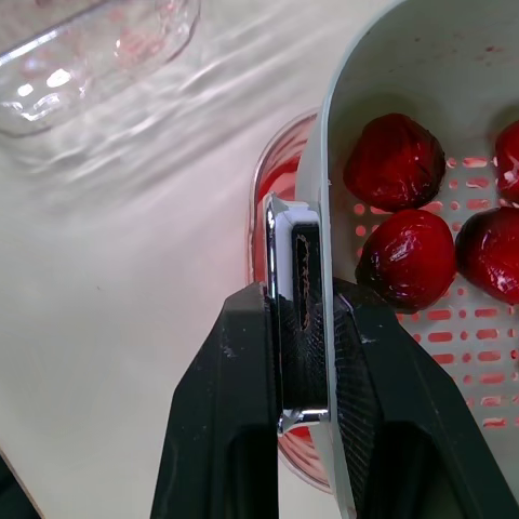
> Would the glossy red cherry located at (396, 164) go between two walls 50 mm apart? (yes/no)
yes
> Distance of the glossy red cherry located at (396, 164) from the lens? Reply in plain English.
About 126 mm from the camera.
